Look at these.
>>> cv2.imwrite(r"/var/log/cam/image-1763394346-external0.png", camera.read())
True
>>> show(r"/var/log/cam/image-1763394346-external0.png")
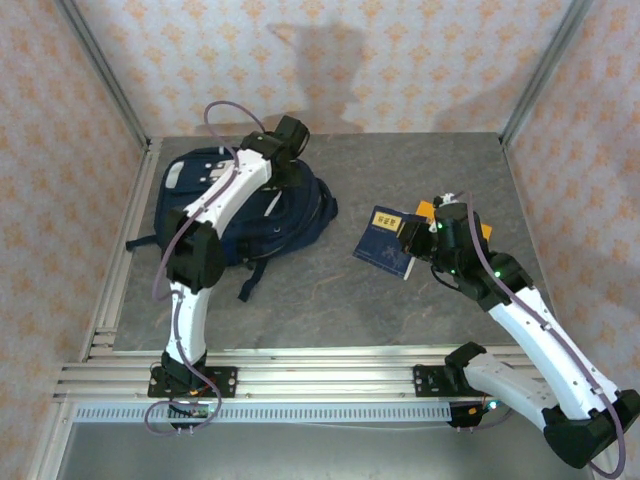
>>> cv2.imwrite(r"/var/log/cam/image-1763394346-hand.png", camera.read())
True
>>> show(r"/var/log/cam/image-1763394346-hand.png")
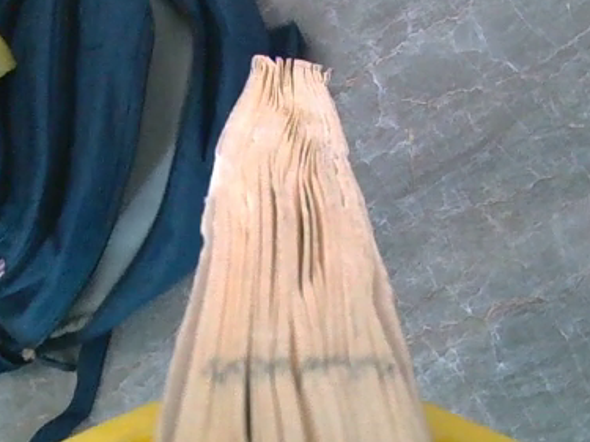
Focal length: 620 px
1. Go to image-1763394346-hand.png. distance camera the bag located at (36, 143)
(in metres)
0.347 m
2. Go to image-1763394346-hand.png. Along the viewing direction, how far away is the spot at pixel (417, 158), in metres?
0.361 m
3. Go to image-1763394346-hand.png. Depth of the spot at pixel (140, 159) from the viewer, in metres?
0.378 m
